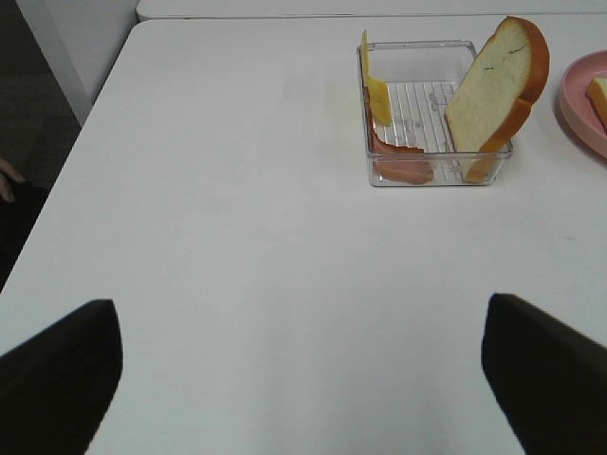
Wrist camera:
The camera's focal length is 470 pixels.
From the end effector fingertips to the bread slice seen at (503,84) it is 38 cm.
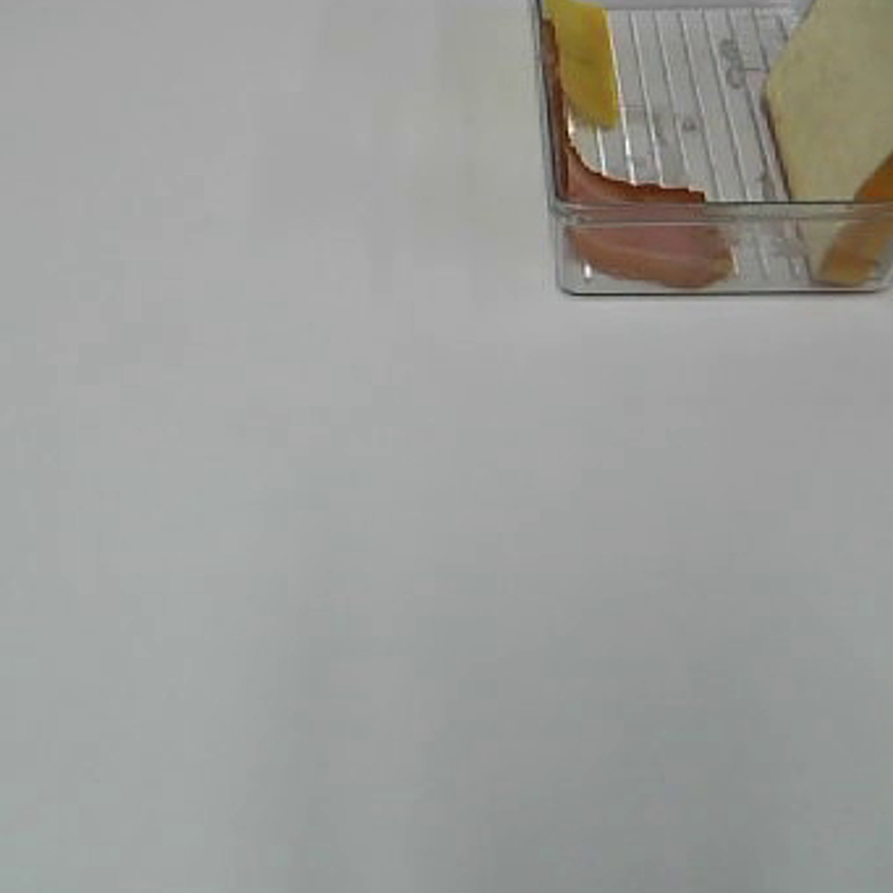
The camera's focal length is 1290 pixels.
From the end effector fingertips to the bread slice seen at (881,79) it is 38 cm.
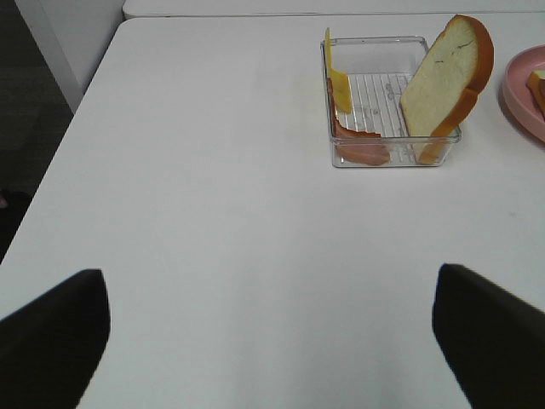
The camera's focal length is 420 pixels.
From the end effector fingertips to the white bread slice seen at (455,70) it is 38 cm.
